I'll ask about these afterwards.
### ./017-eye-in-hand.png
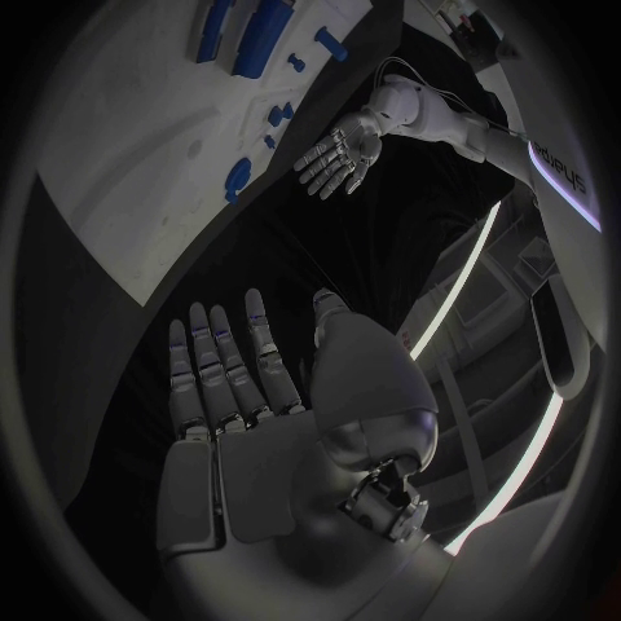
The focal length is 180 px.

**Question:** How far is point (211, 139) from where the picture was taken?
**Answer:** 119 millimeters

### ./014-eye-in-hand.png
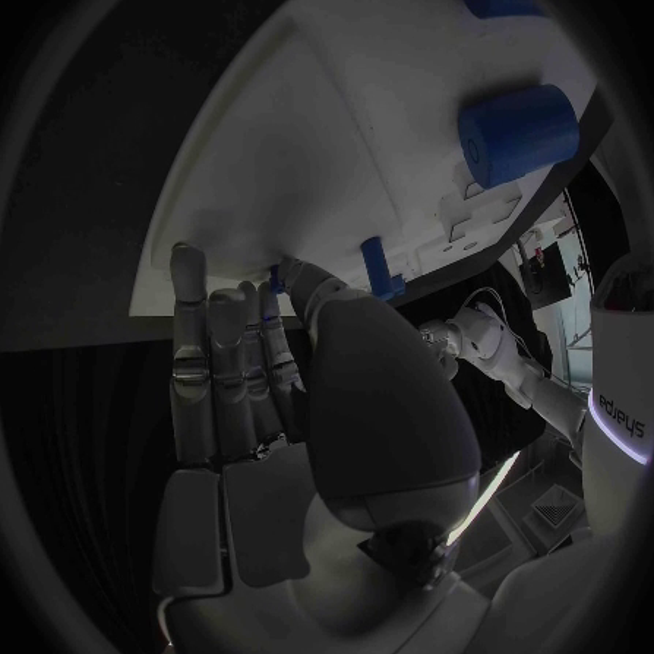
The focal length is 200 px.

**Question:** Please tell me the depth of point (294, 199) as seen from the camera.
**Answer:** 94 millimeters

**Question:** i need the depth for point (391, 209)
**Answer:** 132 millimeters

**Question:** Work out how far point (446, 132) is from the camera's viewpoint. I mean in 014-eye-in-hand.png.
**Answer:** 75 millimeters

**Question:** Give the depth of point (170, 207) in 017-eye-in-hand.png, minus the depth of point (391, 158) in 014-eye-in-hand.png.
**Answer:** 32 millimeters

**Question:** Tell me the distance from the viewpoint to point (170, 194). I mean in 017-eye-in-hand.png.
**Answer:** 113 millimeters

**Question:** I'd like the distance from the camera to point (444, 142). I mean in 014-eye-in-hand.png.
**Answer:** 82 millimeters

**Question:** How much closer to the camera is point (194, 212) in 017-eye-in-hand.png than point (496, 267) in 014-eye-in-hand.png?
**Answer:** 961 millimeters

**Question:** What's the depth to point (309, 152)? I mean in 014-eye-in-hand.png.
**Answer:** 71 millimeters

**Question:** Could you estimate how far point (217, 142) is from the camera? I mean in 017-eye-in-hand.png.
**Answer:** 130 millimeters

